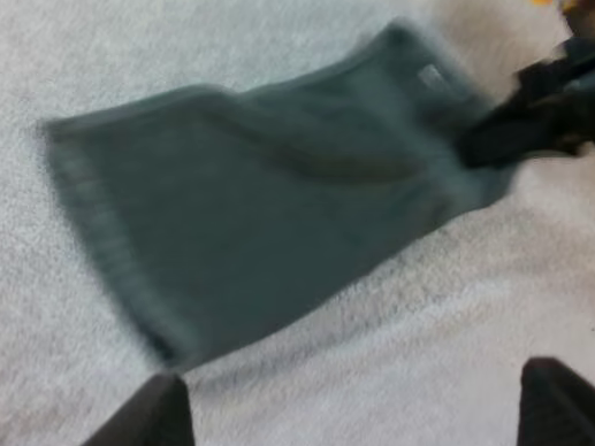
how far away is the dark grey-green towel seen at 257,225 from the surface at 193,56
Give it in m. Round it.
0.12 metres.

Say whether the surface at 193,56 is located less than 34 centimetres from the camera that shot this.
No.

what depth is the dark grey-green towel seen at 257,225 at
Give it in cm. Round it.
43 centimetres.

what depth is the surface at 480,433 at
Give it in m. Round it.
0.45 metres.

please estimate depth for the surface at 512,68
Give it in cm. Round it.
59 centimetres.

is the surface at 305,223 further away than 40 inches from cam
No.

